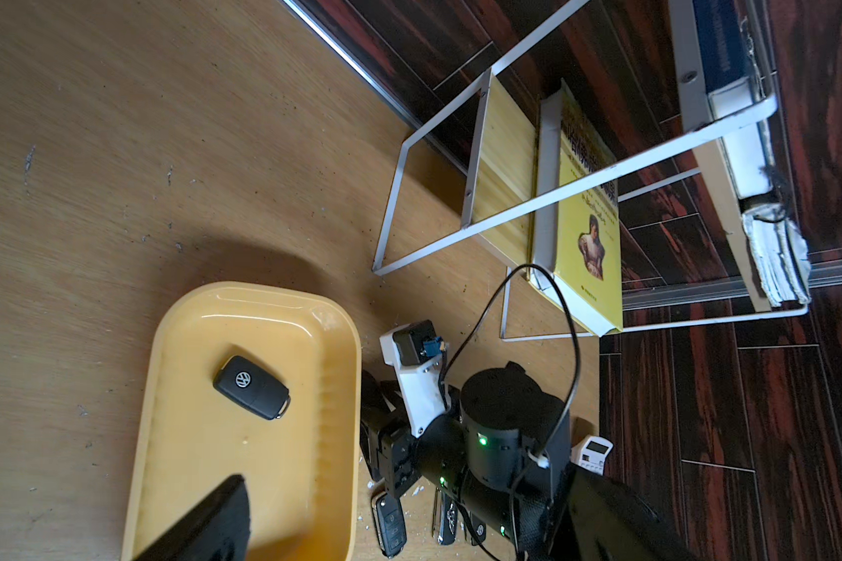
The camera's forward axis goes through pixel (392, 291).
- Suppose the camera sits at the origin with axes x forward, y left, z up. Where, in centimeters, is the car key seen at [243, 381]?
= 30.7, 15.0, -7.1
